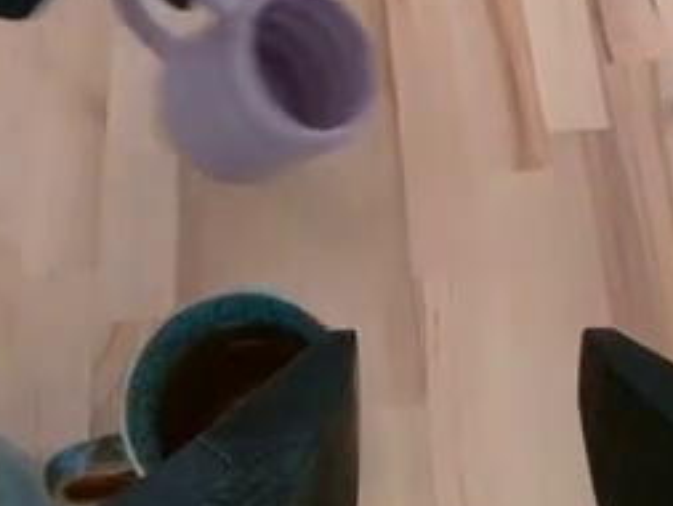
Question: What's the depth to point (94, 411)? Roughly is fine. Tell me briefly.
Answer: Looks like 0.49 metres.

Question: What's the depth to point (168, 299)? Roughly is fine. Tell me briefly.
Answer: 0.51 metres from the camera.

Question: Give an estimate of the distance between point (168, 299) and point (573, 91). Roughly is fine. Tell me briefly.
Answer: Roughly 0.29 metres.

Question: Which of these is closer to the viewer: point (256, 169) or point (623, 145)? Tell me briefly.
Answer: Point (256, 169) is nearer the lens.

